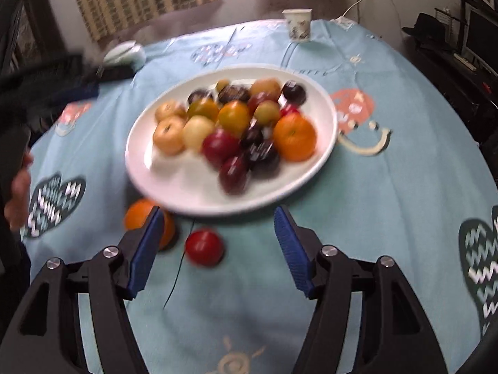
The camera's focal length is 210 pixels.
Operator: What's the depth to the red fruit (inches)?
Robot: 5.9 in
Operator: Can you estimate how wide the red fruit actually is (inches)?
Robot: 1.2 in
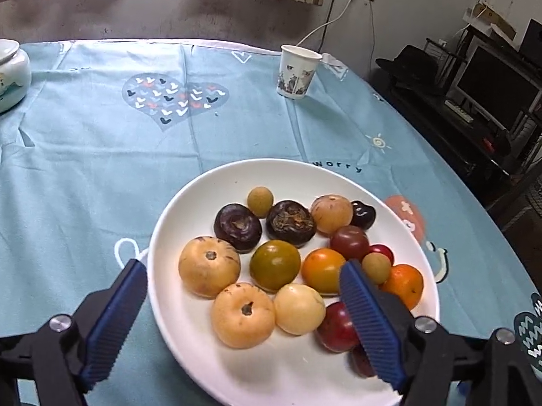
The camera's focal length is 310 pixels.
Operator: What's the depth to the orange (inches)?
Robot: 8.6 in
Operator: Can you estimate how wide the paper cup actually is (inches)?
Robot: 2.3 in
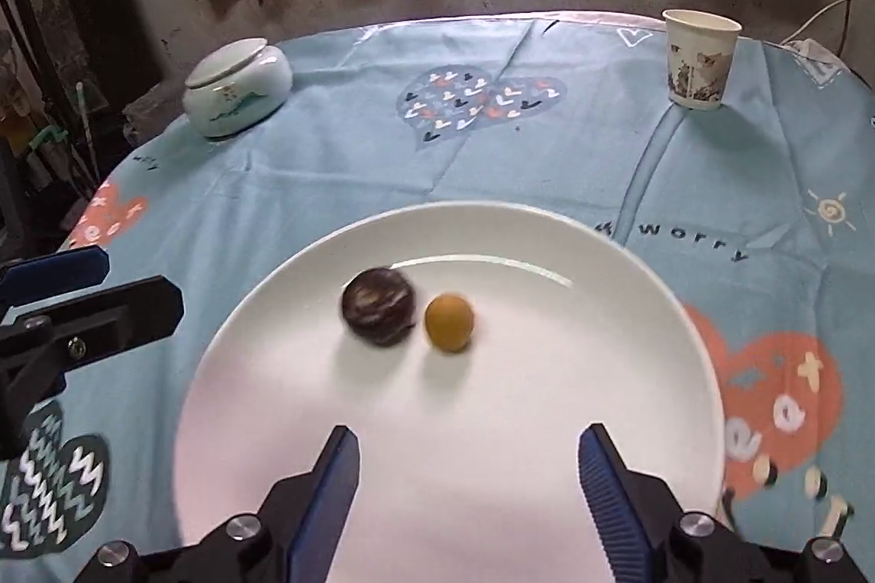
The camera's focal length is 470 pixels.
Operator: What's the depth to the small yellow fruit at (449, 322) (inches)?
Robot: 9.0 in
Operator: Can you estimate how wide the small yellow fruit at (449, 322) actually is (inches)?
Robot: 1.0 in
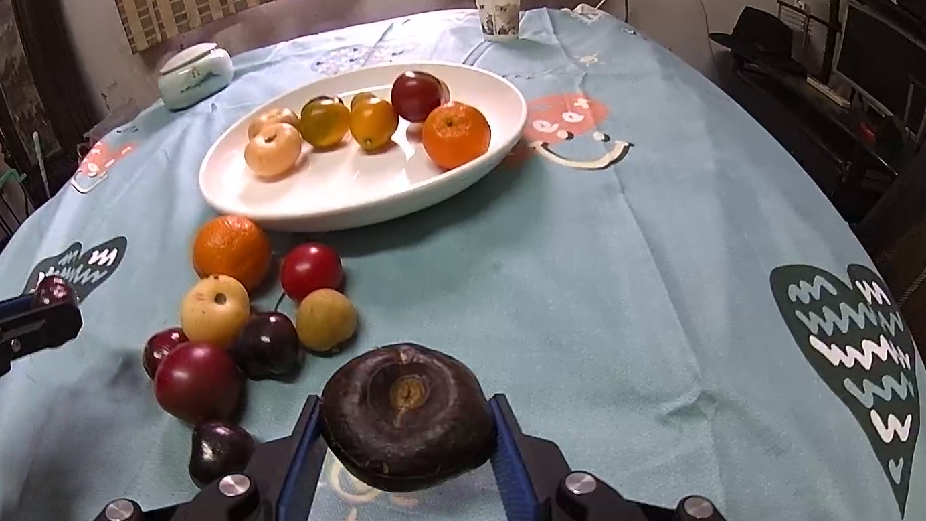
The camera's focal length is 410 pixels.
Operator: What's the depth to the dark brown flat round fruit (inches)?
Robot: 3.9 in
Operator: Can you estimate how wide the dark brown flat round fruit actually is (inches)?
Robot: 1.7 in
